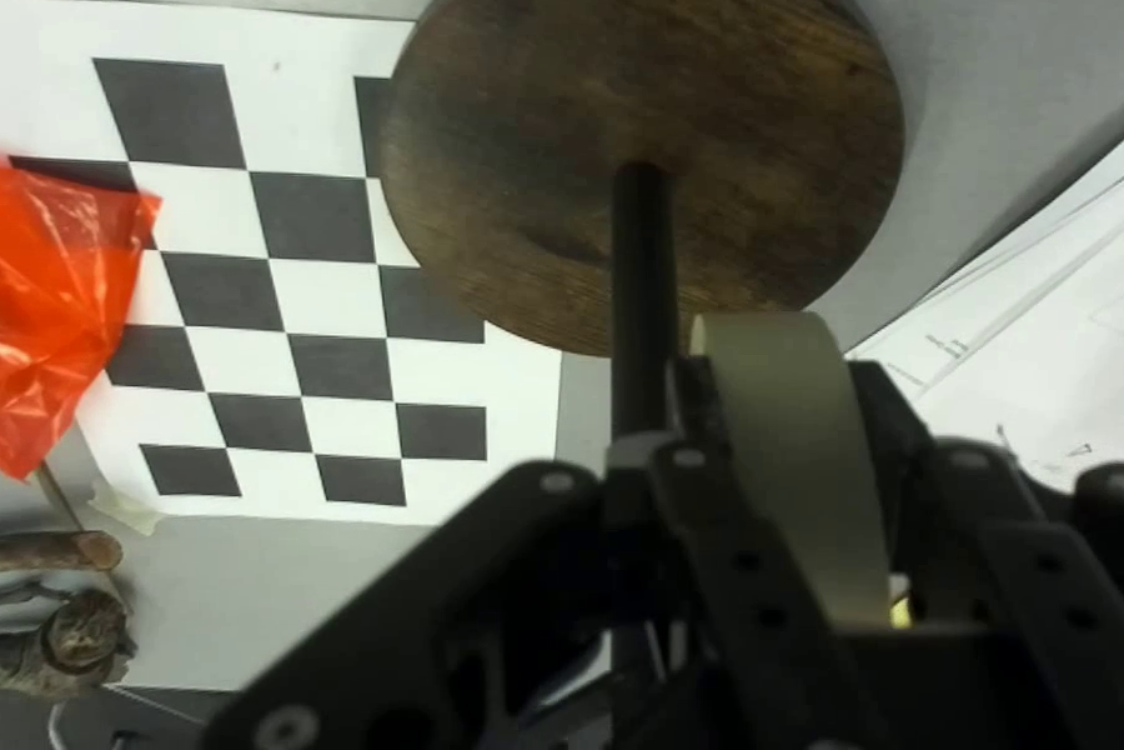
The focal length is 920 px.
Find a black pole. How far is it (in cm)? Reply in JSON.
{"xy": [640, 210], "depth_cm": 27.8}
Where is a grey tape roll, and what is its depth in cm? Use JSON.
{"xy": [789, 408], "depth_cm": 16.4}
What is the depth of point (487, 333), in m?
0.371
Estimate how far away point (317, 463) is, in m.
0.436
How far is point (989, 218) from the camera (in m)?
0.325
